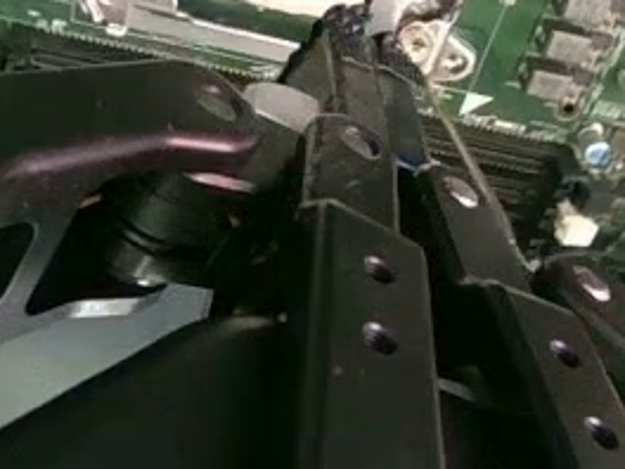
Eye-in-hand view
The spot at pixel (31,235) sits 9.3 centimeters from the camera.
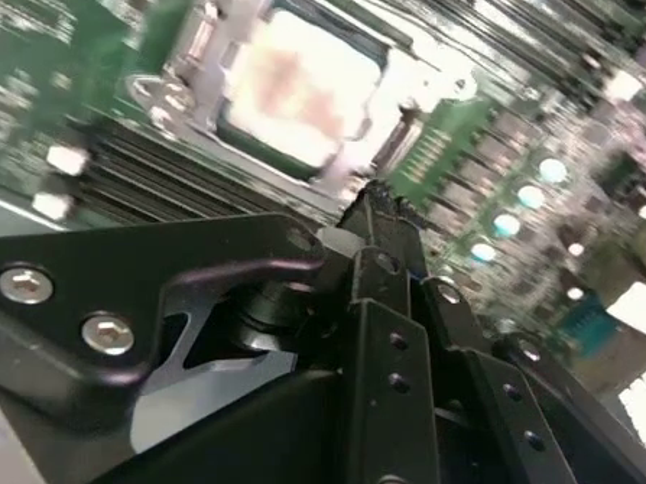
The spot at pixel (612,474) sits 9.2 centimeters from the camera.
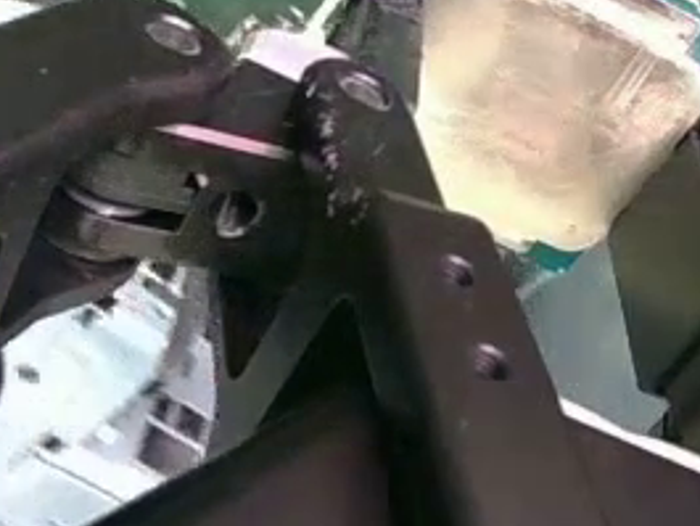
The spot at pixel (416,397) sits 7.5 centimeters from the camera.
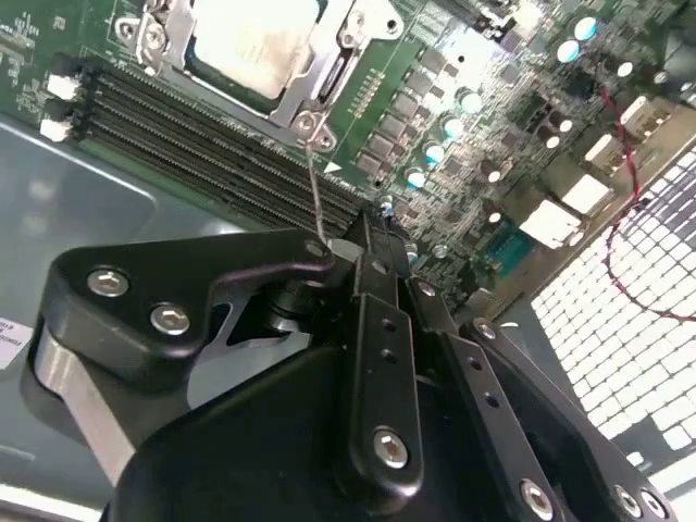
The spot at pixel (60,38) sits 18.0 centimeters from the camera.
